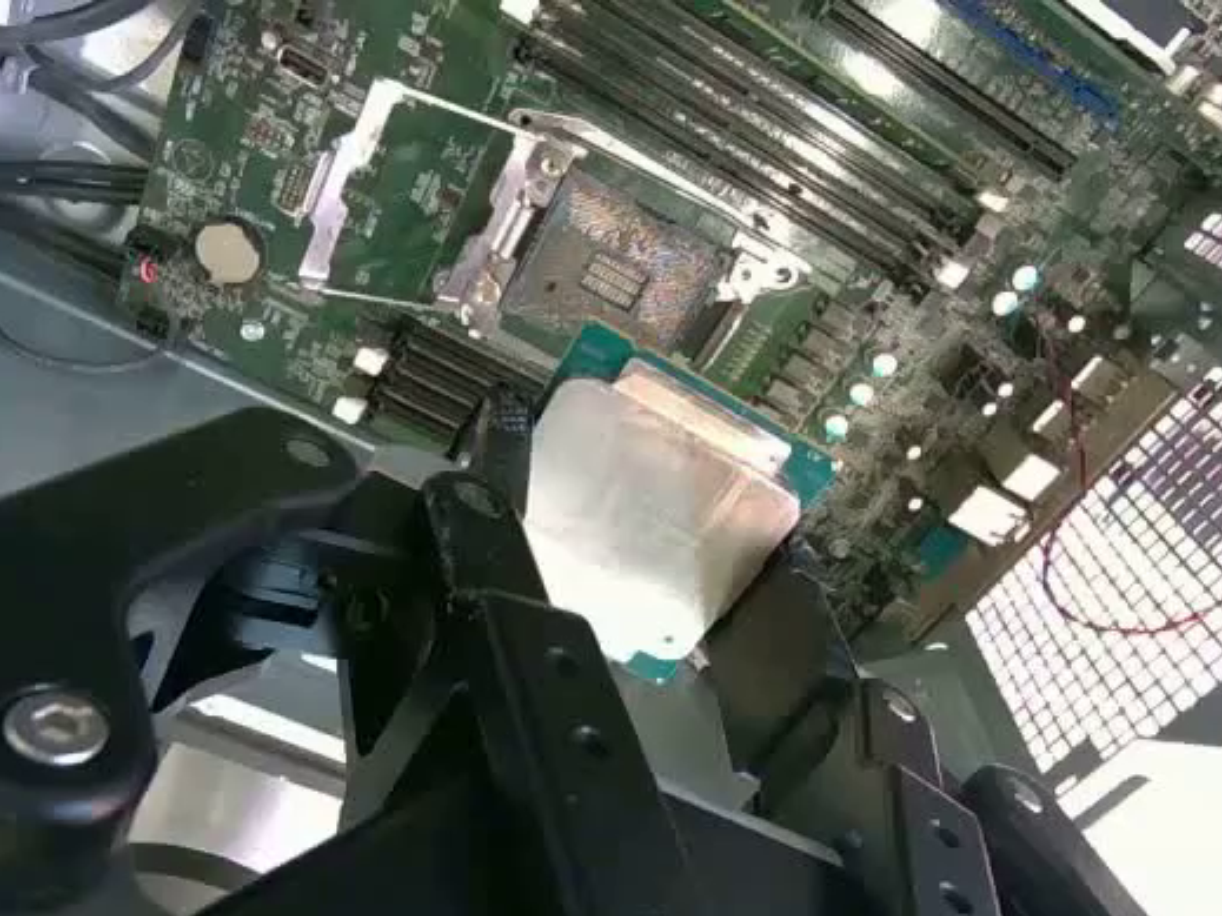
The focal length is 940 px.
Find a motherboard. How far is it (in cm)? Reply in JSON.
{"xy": [881, 217], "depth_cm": 28.8}
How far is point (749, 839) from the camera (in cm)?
8.8
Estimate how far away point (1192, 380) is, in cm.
28.0
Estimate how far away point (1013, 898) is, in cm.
10.3
